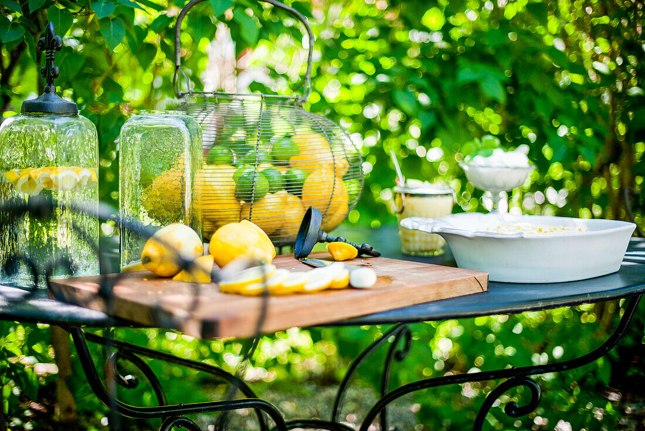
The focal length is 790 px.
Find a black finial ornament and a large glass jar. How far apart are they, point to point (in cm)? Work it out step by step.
Black finial ornament: at (50, 76), depth ≈ 98.0 cm
Large glass jar: at (159, 175), depth ≈ 102.6 cm
Gap across the image ≈ 17.5 cm
Depth gap = 102.6 - 98.0 = 4.6 cm
Distance = √(gap across the image² + depth gap²) = √(17.5² + 4.6²) = 18.1 cm
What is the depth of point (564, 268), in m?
1.006
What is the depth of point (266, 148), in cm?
117.7
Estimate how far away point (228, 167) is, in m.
1.140
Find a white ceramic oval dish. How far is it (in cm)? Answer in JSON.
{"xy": [530, 248], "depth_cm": 99.3}
